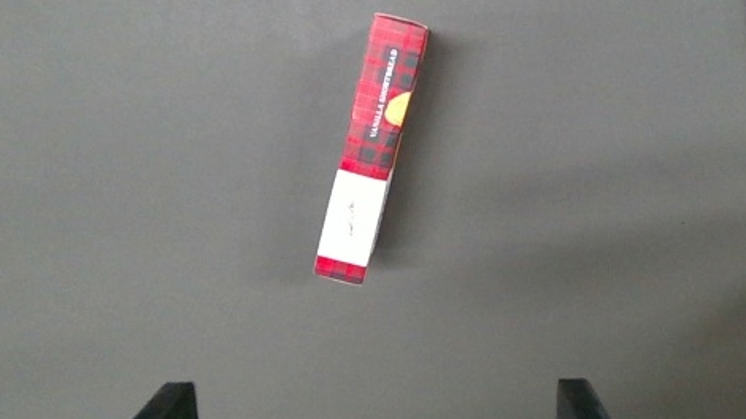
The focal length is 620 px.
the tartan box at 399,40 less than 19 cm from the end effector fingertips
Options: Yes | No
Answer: No
